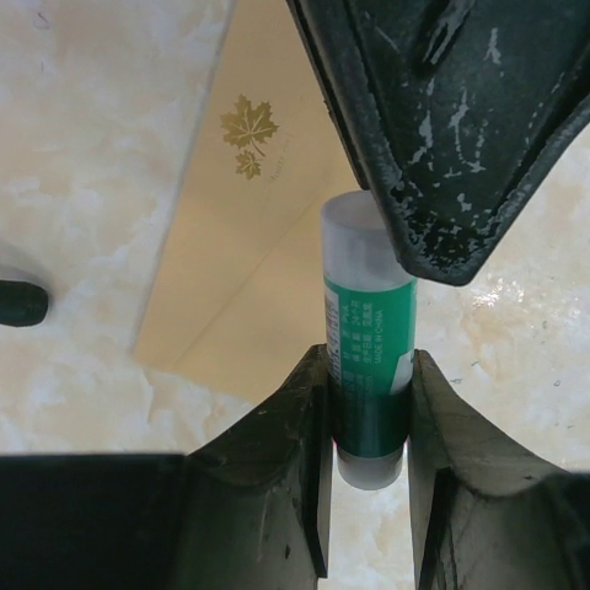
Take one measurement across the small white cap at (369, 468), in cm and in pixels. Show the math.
True size ≈ 1.6 cm
Edge pixels: (338, 469), (401, 468)
Apparent size = √((401 − 338)² + (469 − 468)²) = 63 px
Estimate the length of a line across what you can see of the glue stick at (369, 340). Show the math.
True size ≈ 1.8 cm
Edge pixels: (327, 342), (413, 338)
Apparent size = √((413 − 327)² + (342 − 338)²) = 86 px
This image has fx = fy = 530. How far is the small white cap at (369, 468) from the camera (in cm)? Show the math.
Distance from the camera = focal length × true size / apparent size = 530 × 1.6 / 63 = 13.5 cm
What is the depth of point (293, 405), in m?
0.10
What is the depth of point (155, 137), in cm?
22.6
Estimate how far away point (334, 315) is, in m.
0.11
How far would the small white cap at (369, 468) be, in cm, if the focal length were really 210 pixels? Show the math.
Distance from the camera = focal length × true size / apparent size = 210 × 1.6 / 63 = 5.3 cm
